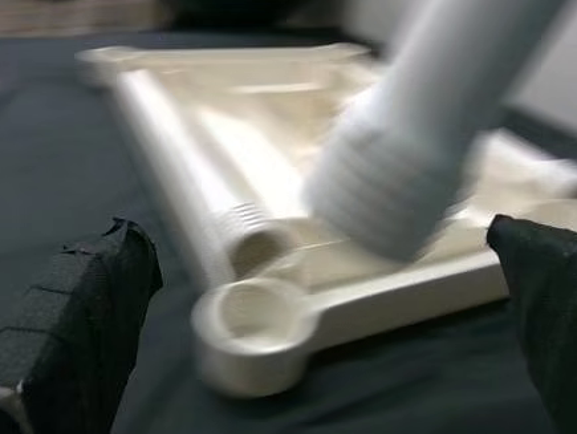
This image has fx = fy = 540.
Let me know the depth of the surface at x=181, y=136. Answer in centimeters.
~46.3 cm

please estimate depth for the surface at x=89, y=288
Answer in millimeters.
~76 mm

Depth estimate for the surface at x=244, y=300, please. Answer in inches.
~11.9 in

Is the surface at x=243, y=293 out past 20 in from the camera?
nope

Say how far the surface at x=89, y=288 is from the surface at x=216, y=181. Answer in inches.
~12.6 in

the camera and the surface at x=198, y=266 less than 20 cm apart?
nope

